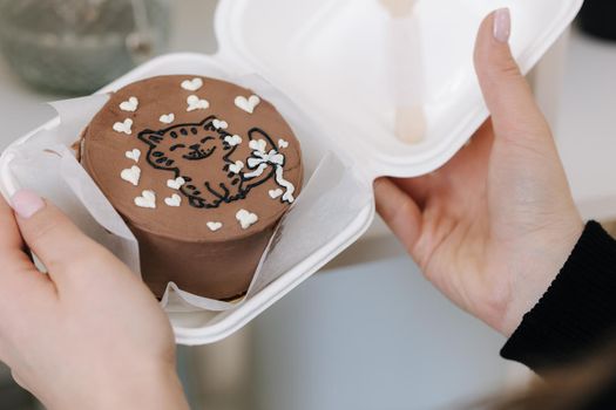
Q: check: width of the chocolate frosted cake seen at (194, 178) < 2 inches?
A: no
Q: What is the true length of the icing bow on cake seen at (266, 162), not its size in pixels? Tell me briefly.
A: It's 1.3 inches long.
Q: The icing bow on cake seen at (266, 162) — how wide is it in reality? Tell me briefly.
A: 0.8 inches, roughly.
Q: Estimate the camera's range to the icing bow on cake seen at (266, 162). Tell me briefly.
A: 22.4 inches or so.
